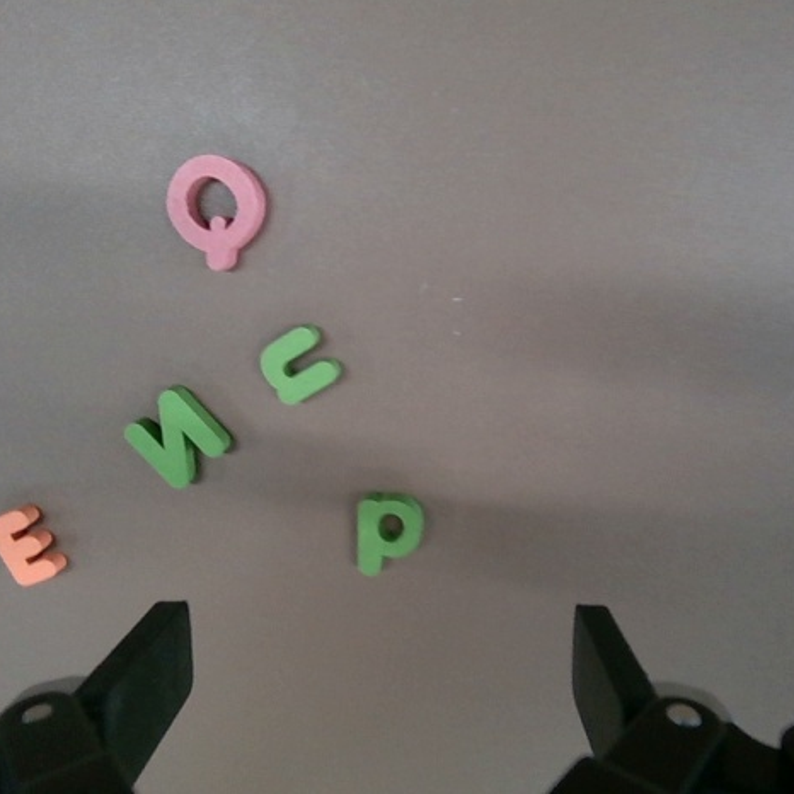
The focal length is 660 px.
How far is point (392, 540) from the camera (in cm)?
25.7
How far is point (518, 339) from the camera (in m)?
0.241
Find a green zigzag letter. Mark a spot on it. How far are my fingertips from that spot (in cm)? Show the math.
Where the fingertips would meet: pixel (381, 641), depth: about 16.4 cm
Green zigzag letter: pixel (184, 426), depth: about 25.1 cm
Ahead = object depth - fingertip depth = 25.1 - 16.4 = 8.7 cm
Right of the fingertips: about -8.0 cm
Down from the fingertips: about -4.9 cm
Straight-line distance = sqrt(ahead^2 + right^2 + down^2) = sqrt(8.7^2 + (-8.0)^2 + (-4.9)^2) = 12.8 cm
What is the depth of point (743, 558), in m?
0.255
